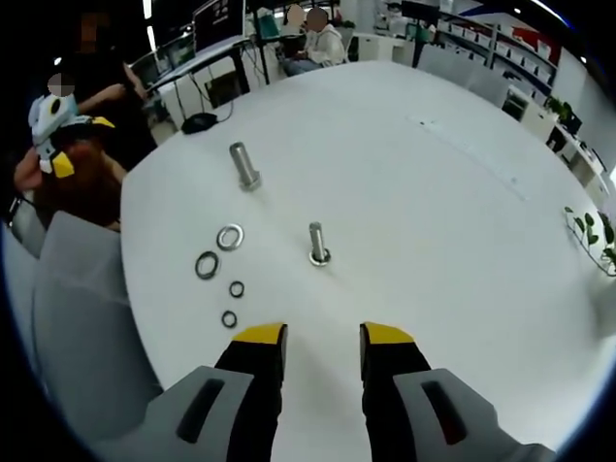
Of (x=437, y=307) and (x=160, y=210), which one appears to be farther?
(x=160, y=210)

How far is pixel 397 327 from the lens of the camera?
160mm

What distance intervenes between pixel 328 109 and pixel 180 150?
34.1cm

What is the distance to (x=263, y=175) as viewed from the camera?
0.284 metres

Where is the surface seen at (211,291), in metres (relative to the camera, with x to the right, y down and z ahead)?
(-0.104, 0.065, 0.199)

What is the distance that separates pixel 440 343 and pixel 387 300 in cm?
7.2

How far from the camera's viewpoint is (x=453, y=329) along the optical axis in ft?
0.482

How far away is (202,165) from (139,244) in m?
0.178

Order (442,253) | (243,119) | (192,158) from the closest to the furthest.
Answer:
1. (442,253)
2. (192,158)
3. (243,119)

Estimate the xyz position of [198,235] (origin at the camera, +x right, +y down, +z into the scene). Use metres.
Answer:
(-0.143, 0.005, 0.241)

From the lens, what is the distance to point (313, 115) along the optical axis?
369 mm

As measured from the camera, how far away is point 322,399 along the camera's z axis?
0.439ft

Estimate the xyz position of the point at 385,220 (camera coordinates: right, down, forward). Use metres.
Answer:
(0.087, -0.012, 0.221)

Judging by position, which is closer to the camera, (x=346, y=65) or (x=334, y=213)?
(x=334, y=213)

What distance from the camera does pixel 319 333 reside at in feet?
0.549

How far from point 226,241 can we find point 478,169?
1.351 feet

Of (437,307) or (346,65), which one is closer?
(437,307)

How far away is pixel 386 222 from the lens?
0.719 feet

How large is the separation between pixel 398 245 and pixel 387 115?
300 mm

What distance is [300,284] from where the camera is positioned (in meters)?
0.194

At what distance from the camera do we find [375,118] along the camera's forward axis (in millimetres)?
346

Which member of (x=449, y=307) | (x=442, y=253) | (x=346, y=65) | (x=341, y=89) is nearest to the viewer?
(x=449, y=307)

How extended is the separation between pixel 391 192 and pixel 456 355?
205mm
